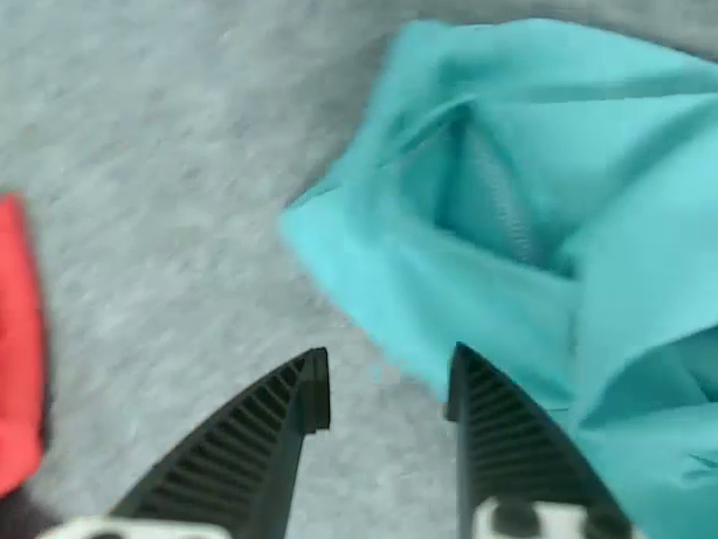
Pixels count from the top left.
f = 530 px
### Give the depth of the spot at pixel (315, 326) relative to the camera. (in cm)
22.4 cm

### Work out how far the spot at pixel (123, 447) is from the camera's viewpoint. (in cm)
23.8 cm

### What's the camera depth reading for the spot at pixel (418, 531) in cm?
23.4 cm

### Depth estimate for the spot at pixel (5, 460), please. (in cm)
22.4 cm

### Camera distance of the spot at pixel (304, 239) in cm?
20.4 cm

### Guess how far the spot at pixel (8, 131) is from the lens. (in cm)
22.3 cm

### What's the depth to the spot at pixel (167, 277) in cm?
22.6 cm

